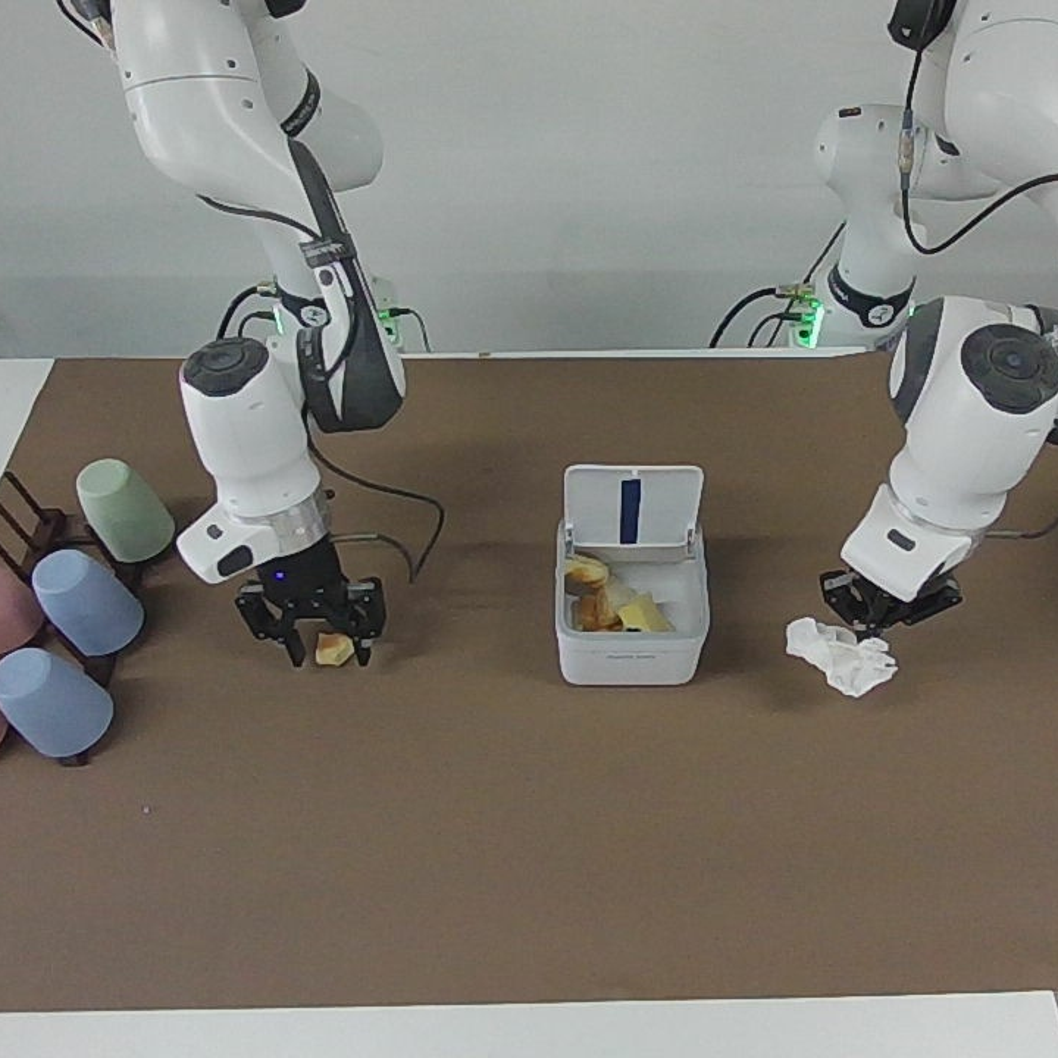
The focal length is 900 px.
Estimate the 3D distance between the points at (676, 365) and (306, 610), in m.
0.611
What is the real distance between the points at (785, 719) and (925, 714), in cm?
14.7
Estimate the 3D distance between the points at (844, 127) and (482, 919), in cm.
99.8
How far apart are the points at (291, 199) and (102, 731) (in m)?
0.549
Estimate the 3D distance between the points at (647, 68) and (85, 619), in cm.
125.4
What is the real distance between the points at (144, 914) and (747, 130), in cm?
154.0
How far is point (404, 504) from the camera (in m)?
1.089
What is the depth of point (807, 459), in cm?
114.1
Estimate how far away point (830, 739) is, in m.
0.923
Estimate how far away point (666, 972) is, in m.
0.793
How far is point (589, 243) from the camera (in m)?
1.857
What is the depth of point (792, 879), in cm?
84.2
